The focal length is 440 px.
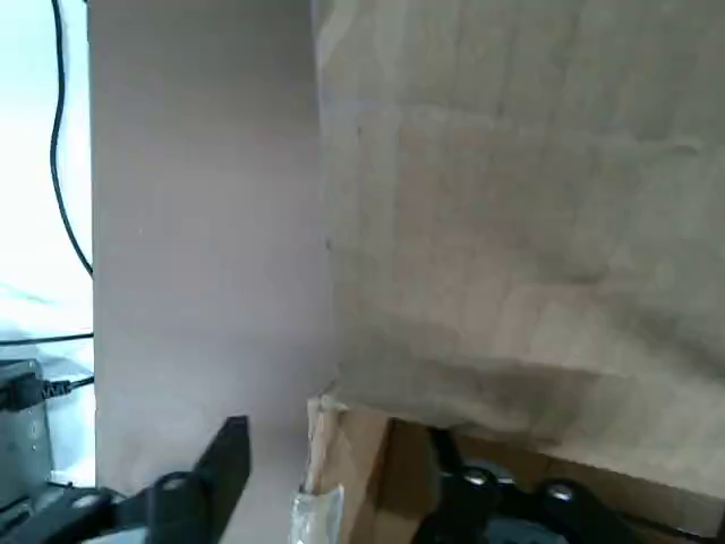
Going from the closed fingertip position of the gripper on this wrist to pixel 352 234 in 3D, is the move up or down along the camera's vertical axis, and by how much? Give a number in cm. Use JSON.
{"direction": "up", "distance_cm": 6.6}

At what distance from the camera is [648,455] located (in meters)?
0.135

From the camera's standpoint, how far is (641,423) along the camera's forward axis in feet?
0.428

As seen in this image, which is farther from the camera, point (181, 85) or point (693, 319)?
point (181, 85)

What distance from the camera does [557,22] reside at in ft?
0.258

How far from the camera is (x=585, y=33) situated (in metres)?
0.078

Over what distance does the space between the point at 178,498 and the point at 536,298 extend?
0.102 metres

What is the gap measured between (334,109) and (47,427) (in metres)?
0.466

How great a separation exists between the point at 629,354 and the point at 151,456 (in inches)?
15.86

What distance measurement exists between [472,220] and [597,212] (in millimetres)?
29

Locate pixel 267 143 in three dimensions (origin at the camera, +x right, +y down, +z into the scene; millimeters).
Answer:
(-75, -102, 340)

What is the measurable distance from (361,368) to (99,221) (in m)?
0.340

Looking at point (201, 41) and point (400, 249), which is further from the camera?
point (201, 41)

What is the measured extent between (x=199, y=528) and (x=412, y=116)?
9.8cm

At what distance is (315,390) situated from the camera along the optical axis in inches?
13.69

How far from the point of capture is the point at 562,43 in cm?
8.0

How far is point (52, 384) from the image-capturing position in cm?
39.4

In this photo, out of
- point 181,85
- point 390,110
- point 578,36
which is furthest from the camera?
point 181,85

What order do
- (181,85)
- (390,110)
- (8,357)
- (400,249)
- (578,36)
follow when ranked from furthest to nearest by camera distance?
1. (8,357)
2. (181,85)
3. (400,249)
4. (390,110)
5. (578,36)

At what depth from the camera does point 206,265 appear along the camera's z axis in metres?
0.362

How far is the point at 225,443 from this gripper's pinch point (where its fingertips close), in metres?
0.044

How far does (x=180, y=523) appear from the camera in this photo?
8.3cm

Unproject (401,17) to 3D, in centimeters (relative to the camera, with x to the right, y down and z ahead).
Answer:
(0.7, -5.0, 8.6)

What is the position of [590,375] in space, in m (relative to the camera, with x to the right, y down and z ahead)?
(0.066, 0.030, 0.128)

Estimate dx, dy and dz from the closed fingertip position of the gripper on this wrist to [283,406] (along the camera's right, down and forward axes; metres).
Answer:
(-0.057, 0.053, 0.200)

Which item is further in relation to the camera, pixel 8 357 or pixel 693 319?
pixel 8 357

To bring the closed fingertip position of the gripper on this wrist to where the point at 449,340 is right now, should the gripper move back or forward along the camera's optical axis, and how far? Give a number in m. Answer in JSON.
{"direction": "back", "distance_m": 0.021}
